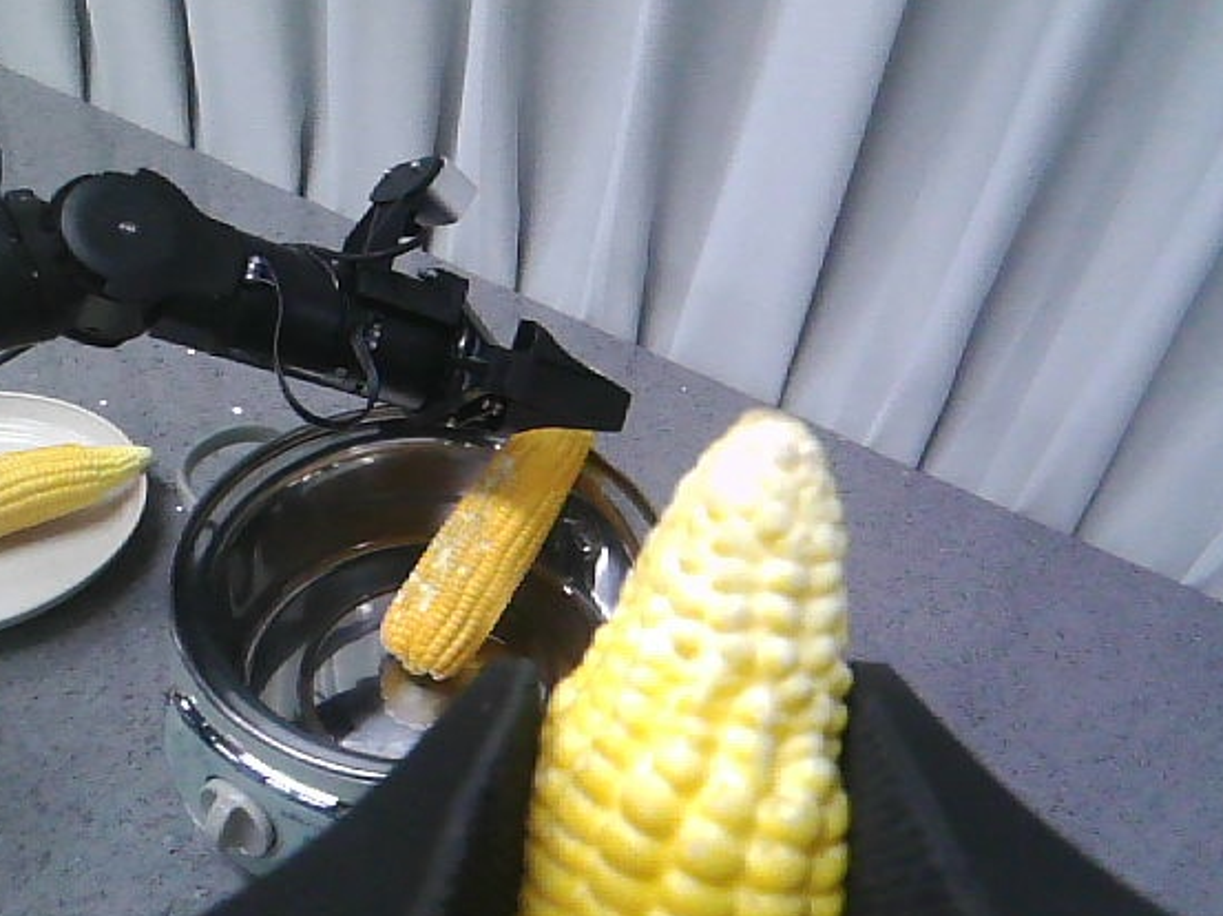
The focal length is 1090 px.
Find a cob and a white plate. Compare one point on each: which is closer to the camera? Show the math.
Cob: at (688, 808), depth: about 9.7 cm
White plate: at (36, 565), depth: about 63.9 cm
Compare the depths: 9.7 < 63.9
Closer: cob
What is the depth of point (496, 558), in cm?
56.2
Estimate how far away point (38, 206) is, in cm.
42.6
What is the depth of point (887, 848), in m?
0.09
